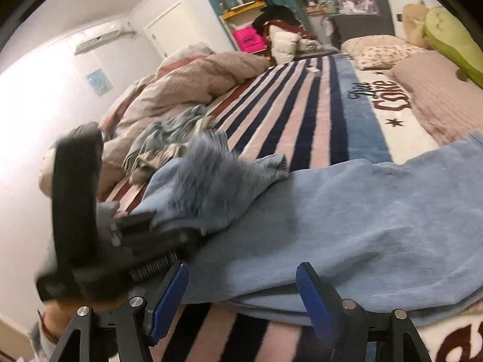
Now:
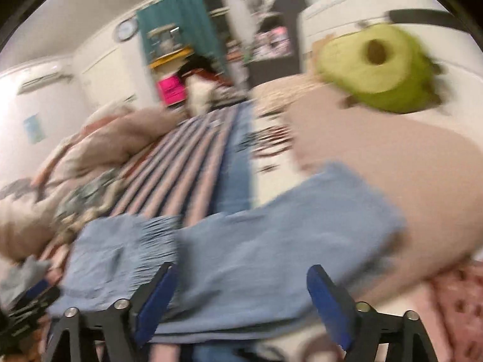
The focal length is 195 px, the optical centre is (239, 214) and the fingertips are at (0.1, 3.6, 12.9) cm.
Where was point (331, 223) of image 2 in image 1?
out of view
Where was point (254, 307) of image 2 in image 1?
[418, 285]
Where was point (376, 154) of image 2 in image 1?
out of view
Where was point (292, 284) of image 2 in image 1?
[456, 262]
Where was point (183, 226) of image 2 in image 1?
[302, 168]
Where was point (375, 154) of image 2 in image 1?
out of view
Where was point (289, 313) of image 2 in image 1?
[456, 298]
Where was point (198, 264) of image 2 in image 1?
[333, 220]
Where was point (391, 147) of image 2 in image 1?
out of view
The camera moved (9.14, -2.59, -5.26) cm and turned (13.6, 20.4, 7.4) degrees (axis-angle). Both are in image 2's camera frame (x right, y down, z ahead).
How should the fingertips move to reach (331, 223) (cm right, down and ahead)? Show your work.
Match in image 1: out of view, so can't triangulate
Depth by eye ≈ 19.4 cm
Right of the camera ≈ 9.9 cm
Down from the camera ≈ 1.0 cm
Offset = (right, down, depth) − fingertips = (9.9, 1.0, 19.4) − (0.1, 3.6, 12.9) = (9.8, -2.6, 6.5) cm
If I closed now, would that point be between the fingertips? no
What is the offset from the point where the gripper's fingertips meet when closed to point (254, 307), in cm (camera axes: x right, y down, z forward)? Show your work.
Match in image 1: (418, 285)
Lens distortion: too large to triangulate
Depth by eye ≈ 17.8 cm
Right of the camera ≈ 1.5 cm
Down from the camera ≈ 9.3 cm
Offset = (right, down, depth) − fingertips = (1.5, 9.3, 17.8) − (0.1, 3.6, 12.9) = (1.4, 5.7, 4.9) cm
If I closed now, would that point be between the fingertips? no
